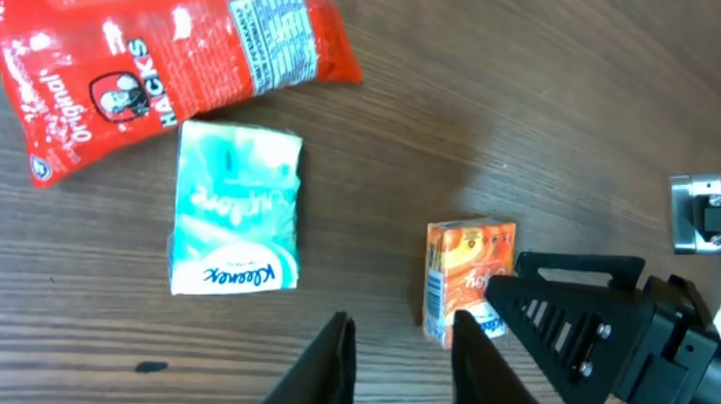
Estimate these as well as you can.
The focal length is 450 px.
[request] Is it the red snack bag or the packet seen at [472, 245] that's closer to the camera?
[reply] the red snack bag
[request] Give me a length estimate for the Kleenex pack.
[reply] 7.2 cm
[request] need width of the Kleenex pack
[reply] 4.9 cm
